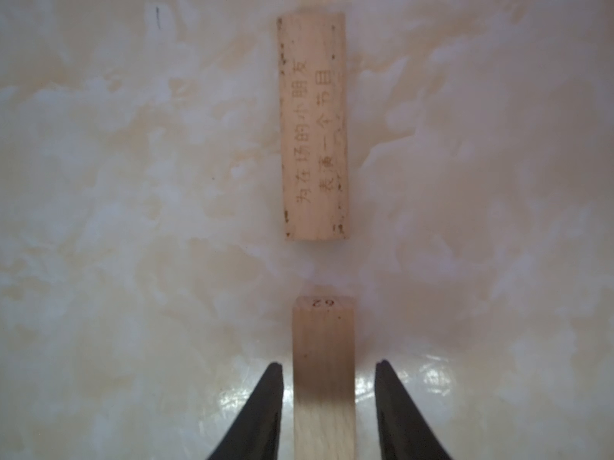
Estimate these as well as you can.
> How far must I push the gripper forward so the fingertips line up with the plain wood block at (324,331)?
approximately 0.008 m
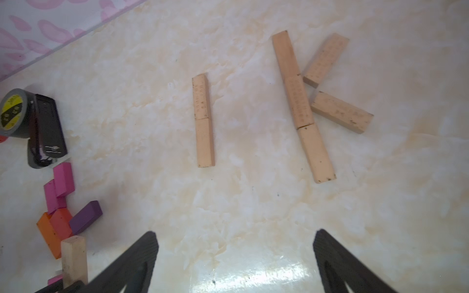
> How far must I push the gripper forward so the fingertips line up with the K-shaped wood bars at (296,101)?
approximately 0.184 m
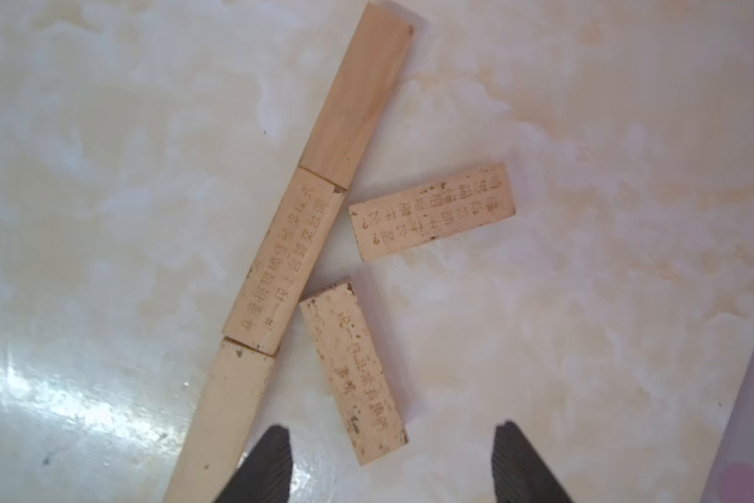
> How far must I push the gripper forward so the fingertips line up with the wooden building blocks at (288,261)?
approximately 0.090 m
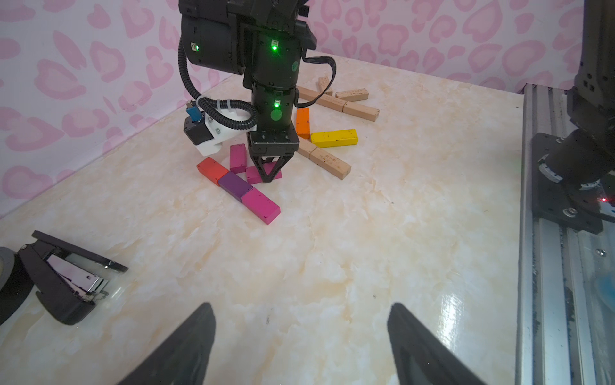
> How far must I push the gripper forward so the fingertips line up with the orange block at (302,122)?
approximately 0.409 m
